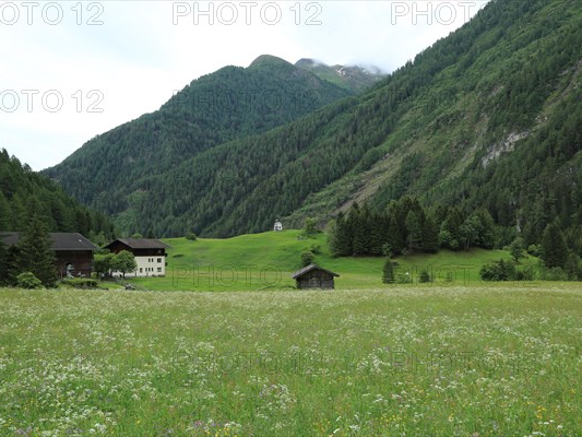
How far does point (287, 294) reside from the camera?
54223mm

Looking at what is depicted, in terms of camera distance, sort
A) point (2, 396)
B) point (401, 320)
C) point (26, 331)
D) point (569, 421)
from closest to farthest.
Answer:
1. point (569, 421)
2. point (2, 396)
3. point (26, 331)
4. point (401, 320)

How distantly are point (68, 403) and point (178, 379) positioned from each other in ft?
10.6

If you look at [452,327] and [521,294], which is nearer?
[452,327]

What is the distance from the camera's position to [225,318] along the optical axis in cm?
2732

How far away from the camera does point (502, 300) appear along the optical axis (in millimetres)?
39902

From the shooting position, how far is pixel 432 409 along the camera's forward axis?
10.1 meters

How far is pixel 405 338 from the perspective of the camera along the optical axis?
1967cm

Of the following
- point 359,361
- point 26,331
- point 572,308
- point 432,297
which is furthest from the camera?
point 432,297

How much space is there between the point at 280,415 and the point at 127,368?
6.20m

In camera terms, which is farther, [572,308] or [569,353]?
[572,308]

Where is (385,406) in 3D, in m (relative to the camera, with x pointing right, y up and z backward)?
(2.14, -4.26, -10.48)

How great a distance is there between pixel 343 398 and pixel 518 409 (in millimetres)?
3771

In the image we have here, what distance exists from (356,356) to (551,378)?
5879 millimetres

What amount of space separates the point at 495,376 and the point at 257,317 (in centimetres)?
1682

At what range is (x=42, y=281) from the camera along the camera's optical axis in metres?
61.1

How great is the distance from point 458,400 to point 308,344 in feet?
27.9

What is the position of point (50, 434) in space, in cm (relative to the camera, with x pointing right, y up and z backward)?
(-426, -383, -807)

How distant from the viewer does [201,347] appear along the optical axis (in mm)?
17310

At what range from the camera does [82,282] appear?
6966 centimetres

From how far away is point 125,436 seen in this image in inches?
345

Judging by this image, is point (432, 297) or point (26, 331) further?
point (432, 297)

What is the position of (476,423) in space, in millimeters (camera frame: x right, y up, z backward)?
(3759, -4152, -9440)
